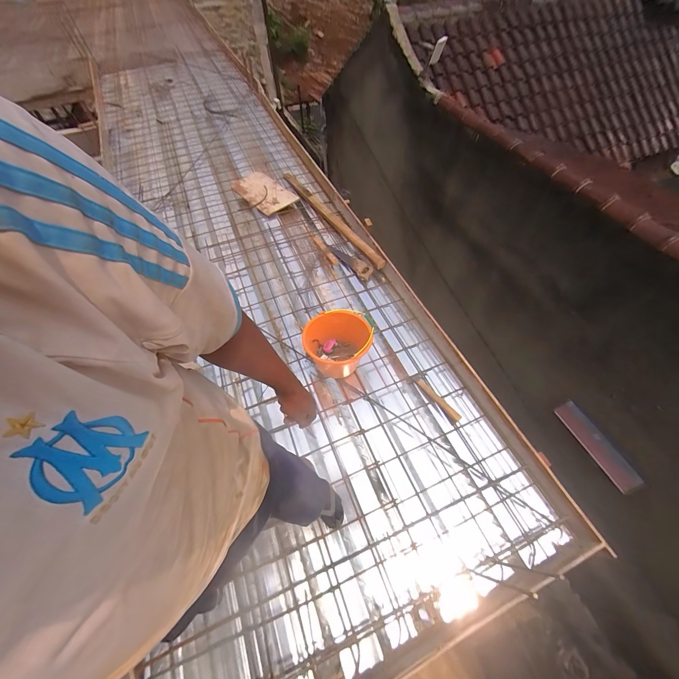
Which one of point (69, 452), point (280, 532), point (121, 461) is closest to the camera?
point (69, 452)

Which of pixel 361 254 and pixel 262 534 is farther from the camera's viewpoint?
pixel 361 254

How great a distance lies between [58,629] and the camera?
180mm

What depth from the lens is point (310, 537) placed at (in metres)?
1.111

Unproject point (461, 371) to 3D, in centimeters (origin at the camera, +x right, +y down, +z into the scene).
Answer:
(59.3, 15.7, 141.5)

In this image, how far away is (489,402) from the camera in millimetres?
1304

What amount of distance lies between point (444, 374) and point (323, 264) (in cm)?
102.1

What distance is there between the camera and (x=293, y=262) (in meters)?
1.899

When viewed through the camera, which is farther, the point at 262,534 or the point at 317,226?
the point at 317,226

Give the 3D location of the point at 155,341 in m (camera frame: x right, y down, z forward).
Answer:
(-0.131, 0.002, 0.208)

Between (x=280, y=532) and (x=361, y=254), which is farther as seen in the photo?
(x=361, y=254)

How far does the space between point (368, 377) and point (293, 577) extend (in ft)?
2.946

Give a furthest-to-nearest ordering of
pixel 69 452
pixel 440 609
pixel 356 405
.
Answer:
pixel 356 405 > pixel 440 609 > pixel 69 452

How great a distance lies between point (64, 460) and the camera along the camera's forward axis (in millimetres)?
149

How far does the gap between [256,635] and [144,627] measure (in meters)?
1.022

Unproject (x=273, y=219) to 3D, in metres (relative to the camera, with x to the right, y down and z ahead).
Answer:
(-0.480, -0.867, 2.109)

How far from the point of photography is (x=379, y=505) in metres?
1.166

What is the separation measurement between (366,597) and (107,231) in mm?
1290

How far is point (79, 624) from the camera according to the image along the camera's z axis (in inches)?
7.54

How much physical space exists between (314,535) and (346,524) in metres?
0.127

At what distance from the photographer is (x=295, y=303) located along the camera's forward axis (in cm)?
178.4

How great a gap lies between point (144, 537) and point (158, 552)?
0.037 m

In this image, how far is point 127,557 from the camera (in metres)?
0.206
